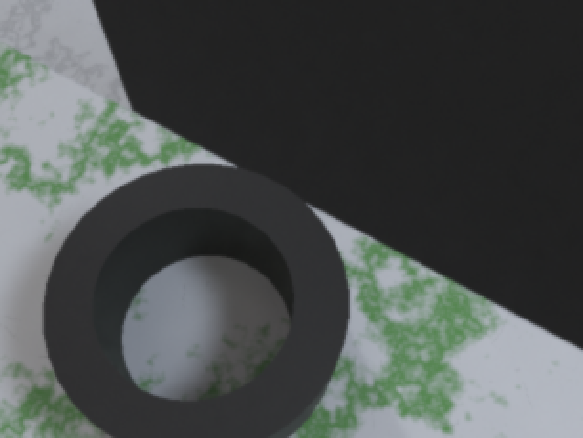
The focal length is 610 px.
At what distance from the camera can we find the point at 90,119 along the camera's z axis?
31.5cm

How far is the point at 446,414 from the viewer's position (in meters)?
0.253

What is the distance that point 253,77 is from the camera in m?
0.778

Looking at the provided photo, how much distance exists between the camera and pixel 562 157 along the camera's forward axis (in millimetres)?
621

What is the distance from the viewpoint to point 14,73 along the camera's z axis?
0.328 m

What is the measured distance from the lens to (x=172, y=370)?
25.8 centimetres

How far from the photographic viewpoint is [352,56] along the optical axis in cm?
65.8

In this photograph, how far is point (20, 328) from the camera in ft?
0.866

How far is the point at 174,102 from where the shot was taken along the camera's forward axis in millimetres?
939
